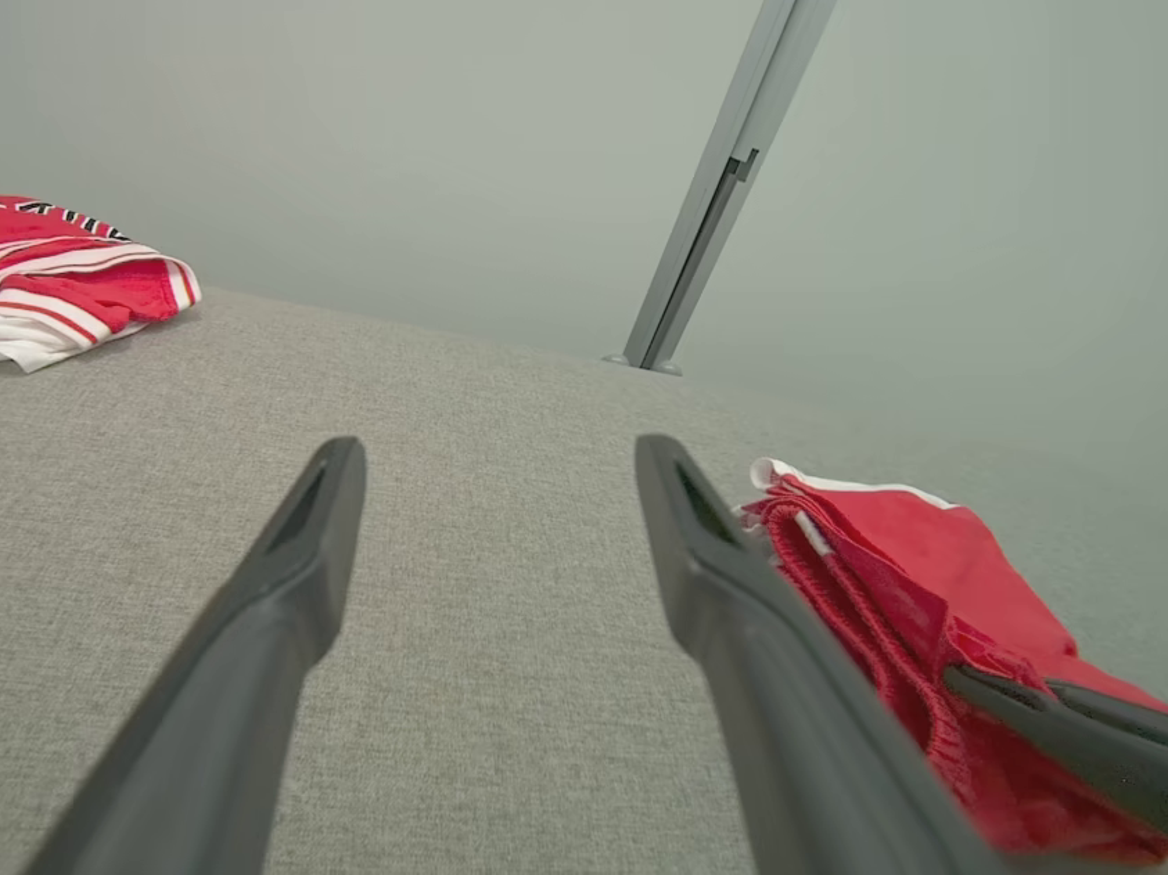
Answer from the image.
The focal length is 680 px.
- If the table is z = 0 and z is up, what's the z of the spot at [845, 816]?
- Around 16.0 centimeters.
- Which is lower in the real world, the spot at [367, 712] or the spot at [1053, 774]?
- The spot at [367, 712].
